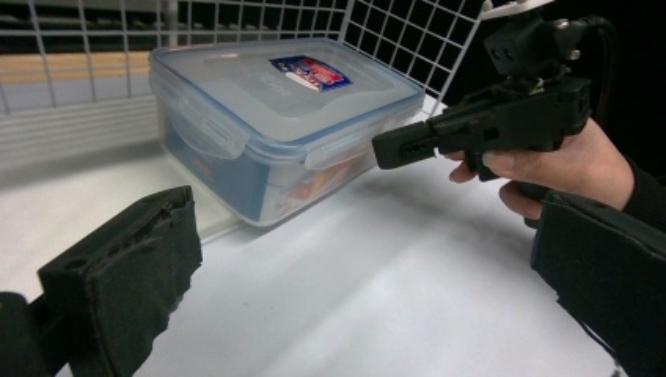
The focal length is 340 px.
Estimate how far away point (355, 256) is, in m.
0.240
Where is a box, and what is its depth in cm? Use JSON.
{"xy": [283, 124], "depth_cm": 19.8}
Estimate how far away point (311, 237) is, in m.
0.242
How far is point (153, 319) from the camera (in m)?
0.070
